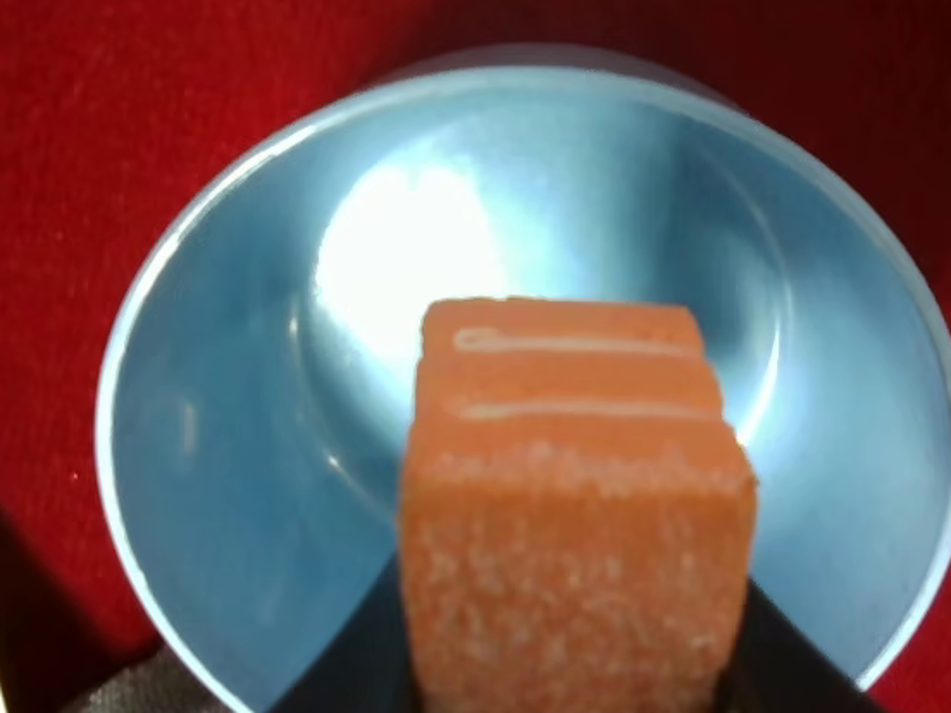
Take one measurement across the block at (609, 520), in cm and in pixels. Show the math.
True size ≈ 2.6 cm
Opposite edges: (400, 520), (753, 520)
Size in pixels = 753 - 400 = 353 px
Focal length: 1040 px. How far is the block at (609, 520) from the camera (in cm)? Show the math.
Distance from the camera = focal length · true size / size in pixels = 1040 · 2.6 / 353 = 7.7 cm
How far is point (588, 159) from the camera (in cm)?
18.0
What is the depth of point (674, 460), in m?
0.08
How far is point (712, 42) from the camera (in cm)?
17.6
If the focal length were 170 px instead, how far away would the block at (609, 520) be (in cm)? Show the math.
Distance from the camera = focal length · true size / size in pixels = 170 · 2.6 / 353 = 1.3 cm
